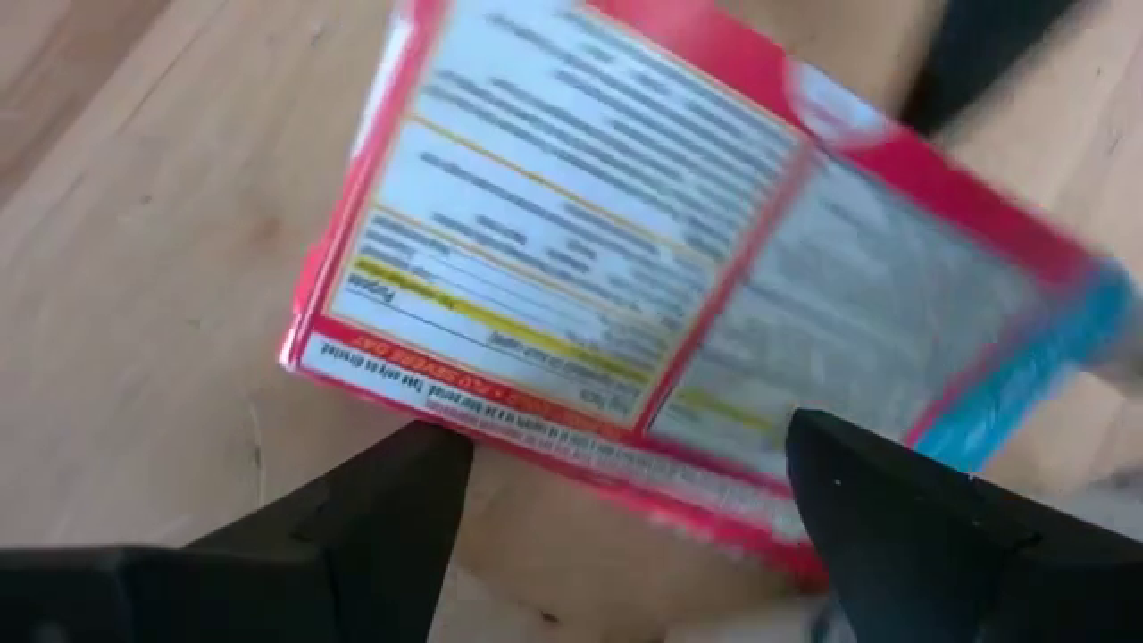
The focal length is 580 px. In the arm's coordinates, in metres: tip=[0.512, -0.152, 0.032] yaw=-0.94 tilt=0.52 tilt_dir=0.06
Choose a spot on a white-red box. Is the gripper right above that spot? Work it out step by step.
White-red box: pixel (679, 268)
Where the gripper would land: (630, 427)
Offset right in the image ≈ -0.001 m
Offset up in the image ≈ 0.026 m
Image right, in the arm's axes = (cos(yaw), sin(yaw)) = (cos(-0.94), sin(-0.94)) = (0.590, -0.808)
Image up, in the arm's axes = (-sin(yaw), cos(yaw)) = (0.808, 0.590)
Move = offset right * image right + offset up * image up = -0.001 * (0.590, -0.808) + 0.026 * (0.808, 0.590) = (0.020, 0.016) m
Goal = tip + move = (0.512, -0.152) + (0.020, 0.016) = (0.532, -0.136) m
Distance to move = sqrt(0.020^2 + 0.016^2) = 0.026 m
Lined up (within 0.02 m)? 0.026 >= 0.02, so no
